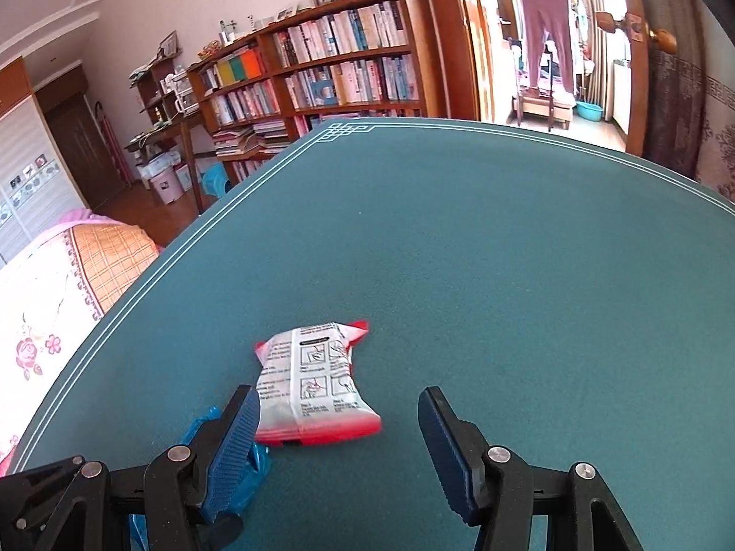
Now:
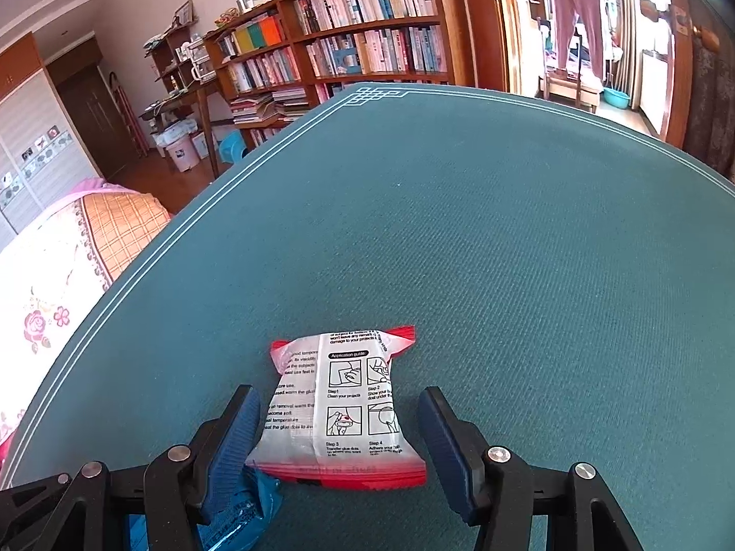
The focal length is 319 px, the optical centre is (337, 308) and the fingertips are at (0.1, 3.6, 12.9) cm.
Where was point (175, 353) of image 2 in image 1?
[173, 359]
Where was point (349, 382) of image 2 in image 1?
[316, 360]
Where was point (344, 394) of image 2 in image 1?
[313, 369]
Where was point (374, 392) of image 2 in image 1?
[334, 365]
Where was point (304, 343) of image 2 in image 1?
[281, 337]
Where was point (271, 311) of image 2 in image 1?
[254, 319]
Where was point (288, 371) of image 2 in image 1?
[270, 357]
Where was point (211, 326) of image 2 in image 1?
[204, 335]
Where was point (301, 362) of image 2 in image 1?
[279, 350]
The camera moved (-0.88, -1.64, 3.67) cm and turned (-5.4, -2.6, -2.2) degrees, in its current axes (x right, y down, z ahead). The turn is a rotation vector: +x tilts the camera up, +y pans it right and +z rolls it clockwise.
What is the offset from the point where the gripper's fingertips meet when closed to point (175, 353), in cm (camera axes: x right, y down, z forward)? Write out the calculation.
In image 1: (173, 359)
Lens distortion: noticeable, but triangulation still works here
With the camera's turn undone = (173, 359) rotated by (5.4, 2.6, 2.2) degrees = (191, 322)
Disparity in y = 322 - 353 = -31 px
Pixels from centre = 322 - 308 = 14 px
Depth = (focal length · move down - pixels from centre · move ahead) / disparity = (319 · (-1.64) - 14 · 3.67) / (-31) = (-523.16 - 51.38) / (-31) = -574.54 / (-31) = 18.5 cm
Right of the camera ≈ -10.4 cm
Down from the camera ≈ 2.9 cm
From the fingertips = (right, down, depth) - fingertips = (-10.4, 2.9, 18.5) - (0.1, 3.6, 12.9) = (-10.5, -0.7, 5.6) cm
Is that point where the fingertips would close? no
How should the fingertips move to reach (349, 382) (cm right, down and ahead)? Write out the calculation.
In image 1: (316, 360)
Lens distortion: small
With the camera's turn undone = (316, 360) rotated by (5.4, 2.6, 2.2) degrees = (329, 329)
Disparity in y = 329 - 382 = -53 px
Pixels from centre = 329 - 308 = 21 px
Depth = (focal length · move down - pixels from centre · move ahead) / disparity = (319 · (-1.64) - 21 · 3.67) / (-53) = (-523.16 - 77.07) / (-53) = -600.23 / (-53) = 11.3 cm
Right of the camera = (x - centre x) · depth / focal length = (349 - 337) · 11.3 / 319 = 0.4 cm
Down from the camera = (y - centre y) · depth / focal length = (382 - 308) · 11.3 / 319 = 2.6 cm
From the fingertips = (right, down, depth) - fingertips = (0.4, 2.6, 11.3) - (0.1, 3.6, 12.9) = (0.3, -1.0, -1.6) cm
Is that point where the fingertips would close? maybe
